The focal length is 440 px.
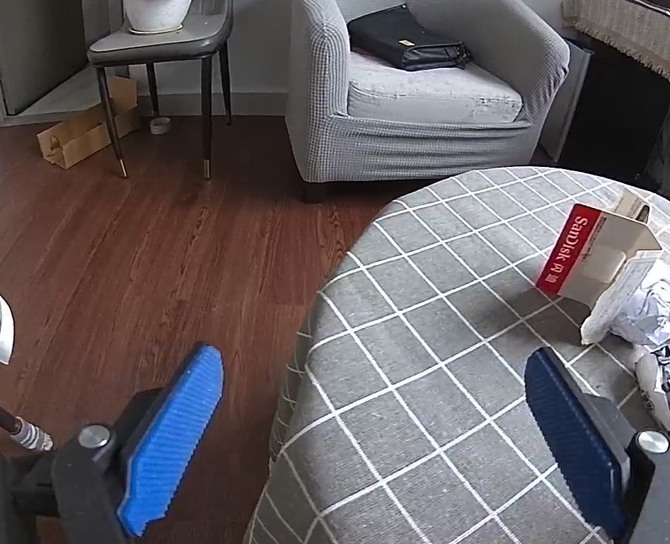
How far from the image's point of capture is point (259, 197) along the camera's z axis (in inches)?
47.75

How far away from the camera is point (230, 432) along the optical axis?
2.355 feet

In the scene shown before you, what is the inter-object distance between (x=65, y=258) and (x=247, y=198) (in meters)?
0.55

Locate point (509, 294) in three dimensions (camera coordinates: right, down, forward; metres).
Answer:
(0.112, 0.016, 0.265)

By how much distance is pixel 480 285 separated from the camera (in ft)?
0.89

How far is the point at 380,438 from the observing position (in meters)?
0.19

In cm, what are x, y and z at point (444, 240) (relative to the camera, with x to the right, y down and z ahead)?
(7.8, -2.2, 30.1)

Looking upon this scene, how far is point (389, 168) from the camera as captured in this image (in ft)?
3.56

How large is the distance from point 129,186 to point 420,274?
47.94 inches

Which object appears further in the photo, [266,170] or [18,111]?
[18,111]

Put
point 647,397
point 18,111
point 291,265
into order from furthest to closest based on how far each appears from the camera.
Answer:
point 18,111 > point 291,265 > point 647,397

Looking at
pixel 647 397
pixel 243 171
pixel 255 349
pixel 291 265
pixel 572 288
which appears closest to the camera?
pixel 647 397

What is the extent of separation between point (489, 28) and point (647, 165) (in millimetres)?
966

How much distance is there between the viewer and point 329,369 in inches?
8.60

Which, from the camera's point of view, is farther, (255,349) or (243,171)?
(243,171)

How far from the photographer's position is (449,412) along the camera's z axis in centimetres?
20.5

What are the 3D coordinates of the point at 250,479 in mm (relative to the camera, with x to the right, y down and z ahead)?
(-143, 346, 656)

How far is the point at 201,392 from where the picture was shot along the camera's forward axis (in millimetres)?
105

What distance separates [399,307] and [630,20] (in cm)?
138.9

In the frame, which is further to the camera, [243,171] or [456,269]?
[243,171]

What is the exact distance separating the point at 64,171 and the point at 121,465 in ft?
5.20

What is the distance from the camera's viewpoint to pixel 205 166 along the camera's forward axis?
4.096 feet

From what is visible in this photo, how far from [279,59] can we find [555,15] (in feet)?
3.56
